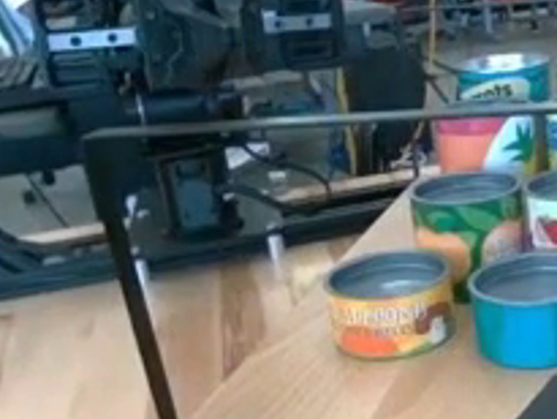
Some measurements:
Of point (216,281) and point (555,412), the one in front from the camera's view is point (555,412).
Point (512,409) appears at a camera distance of 14.3 inches.
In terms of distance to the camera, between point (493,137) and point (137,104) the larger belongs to point (137,104).
